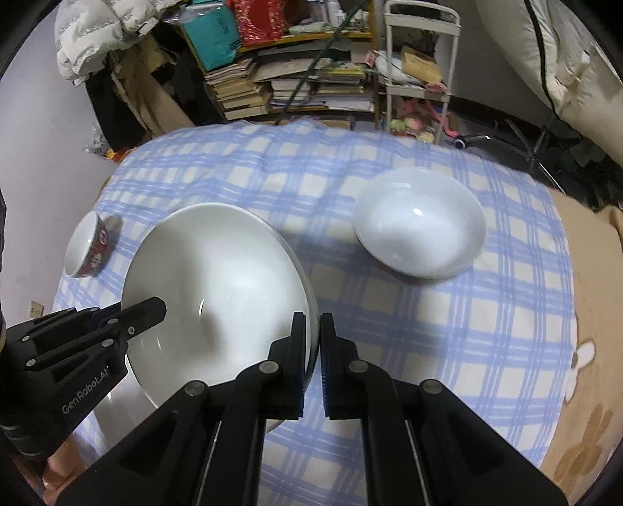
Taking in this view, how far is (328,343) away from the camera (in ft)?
0.300

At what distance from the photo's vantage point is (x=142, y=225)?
0.291 meters

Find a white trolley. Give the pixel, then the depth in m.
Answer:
(421, 78), 0.475 m

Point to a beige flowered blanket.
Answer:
(584, 389)

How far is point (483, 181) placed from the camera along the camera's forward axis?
228 millimetres

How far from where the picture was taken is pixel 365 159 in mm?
261

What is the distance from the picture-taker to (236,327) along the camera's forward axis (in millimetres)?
157

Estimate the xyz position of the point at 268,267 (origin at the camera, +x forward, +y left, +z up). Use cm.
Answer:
(14.4, 2.6, -0.6)

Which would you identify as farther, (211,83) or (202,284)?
(211,83)

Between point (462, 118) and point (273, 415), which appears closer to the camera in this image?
point (273, 415)

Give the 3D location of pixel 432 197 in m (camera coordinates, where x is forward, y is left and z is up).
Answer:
(0.198, -0.113, 0.056)

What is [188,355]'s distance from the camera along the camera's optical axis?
146 millimetres

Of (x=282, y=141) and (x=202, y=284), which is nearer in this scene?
(x=202, y=284)

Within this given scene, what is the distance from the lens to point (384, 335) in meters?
0.187

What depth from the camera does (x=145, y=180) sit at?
0.342m

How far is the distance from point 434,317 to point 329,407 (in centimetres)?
15.4

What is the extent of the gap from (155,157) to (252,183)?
26.2 centimetres

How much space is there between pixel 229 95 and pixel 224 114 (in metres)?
0.126
